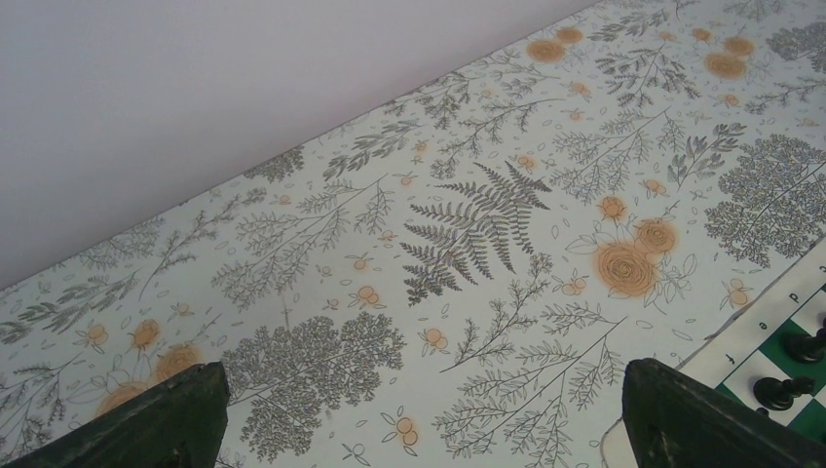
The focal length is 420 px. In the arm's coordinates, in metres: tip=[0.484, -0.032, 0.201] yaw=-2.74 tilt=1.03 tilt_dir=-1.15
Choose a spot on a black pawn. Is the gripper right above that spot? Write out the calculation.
Black pawn: at (775, 394)
Where the gripper would land: (436, 464)
Error right in the image ≈ 0.209 m
Error up in the image ≈ 0.035 m
Image right, in the arm's axes = (cos(yaw), sin(yaw)) = (cos(-2.74), sin(-2.74)) = (-0.920, -0.391)
Image up, in the arm's axes = (-sin(yaw), cos(yaw)) = (0.391, -0.920)
Move = error right × image right + error up × image up = 0.209 × (-0.920, -0.391) + 0.035 × (0.391, -0.920) = (-0.179, -0.114) m
New position = tip + move = (0.484, -0.032) + (-0.179, -0.114) = (0.305, -0.146) m
Distance to move = √((-0.179)² + (-0.114)²) = 0.212 m
Lined up (within 0.02 m)? 0.212 ≥ 0.02, so no
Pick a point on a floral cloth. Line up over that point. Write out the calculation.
Floral cloth: at (514, 236)
Where the gripper would land: (436, 464)
Error right in the image ≈ 0.067 m
Error up in the image ≈ 0.158 m
Image right, in the arm's axes = (cos(yaw), sin(yaw)) = (cos(-2.74), sin(-2.74)) = (-0.920, -0.391)
Image up, in the arm's axes = (-sin(yaw), cos(yaw)) = (0.391, -0.920)
Move = error right × image right + error up × image up = 0.067 × (-0.920, -0.391) + 0.158 × (0.391, -0.920) = (0.000, -0.172) m
New position = tip + move = (0.484, -0.032) + (0.000, -0.172) = (0.484, -0.204) m
Distance to move = √(0.000² + (-0.172)²) = 0.172 m
Lined up before moving (within 0.02 m)? 0.172 ≥ 0.02, so no
